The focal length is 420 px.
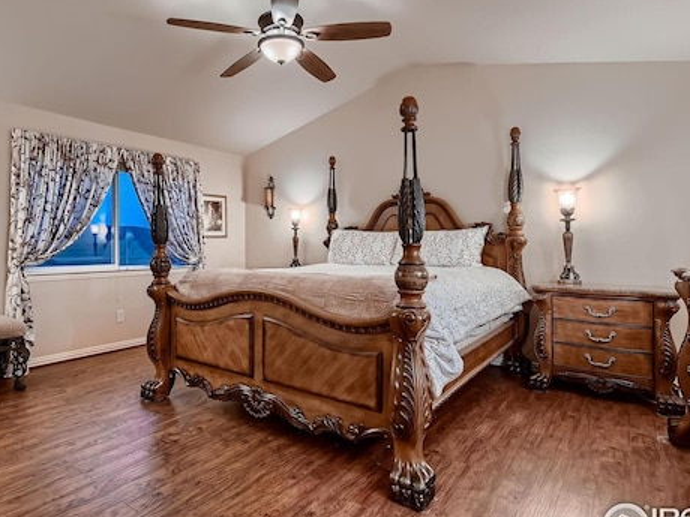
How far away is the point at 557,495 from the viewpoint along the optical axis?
1.95m

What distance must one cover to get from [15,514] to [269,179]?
14.8ft

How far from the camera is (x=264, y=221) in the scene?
18.5 feet

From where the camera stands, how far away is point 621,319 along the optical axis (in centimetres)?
318

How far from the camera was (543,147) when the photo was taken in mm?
3989

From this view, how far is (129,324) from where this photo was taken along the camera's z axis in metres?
4.46

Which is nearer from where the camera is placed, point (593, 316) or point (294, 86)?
point (593, 316)

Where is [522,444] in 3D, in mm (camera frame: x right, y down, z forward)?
(983, 1045, 2469)

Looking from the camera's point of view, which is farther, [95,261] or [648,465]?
[95,261]

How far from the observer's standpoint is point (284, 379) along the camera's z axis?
7.71 feet

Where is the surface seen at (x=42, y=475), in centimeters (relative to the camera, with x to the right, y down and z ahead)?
(-147, 105, 190)

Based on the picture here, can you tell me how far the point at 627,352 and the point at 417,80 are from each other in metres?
3.14

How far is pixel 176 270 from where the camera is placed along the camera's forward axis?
5.00 m

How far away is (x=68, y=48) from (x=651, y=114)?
4.65 meters

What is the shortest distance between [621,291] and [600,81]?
6.04 feet

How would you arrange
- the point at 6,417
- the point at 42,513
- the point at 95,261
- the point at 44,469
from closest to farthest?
the point at 42,513 < the point at 44,469 < the point at 6,417 < the point at 95,261

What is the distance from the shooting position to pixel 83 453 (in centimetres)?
213

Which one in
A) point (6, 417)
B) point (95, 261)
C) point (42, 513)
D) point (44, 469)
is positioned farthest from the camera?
point (95, 261)

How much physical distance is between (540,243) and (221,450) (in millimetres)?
3248

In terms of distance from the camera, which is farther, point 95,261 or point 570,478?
point 95,261

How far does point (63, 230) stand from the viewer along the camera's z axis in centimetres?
379

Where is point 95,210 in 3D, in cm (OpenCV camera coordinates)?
(-255, -49, 406)

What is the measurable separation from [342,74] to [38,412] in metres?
3.98
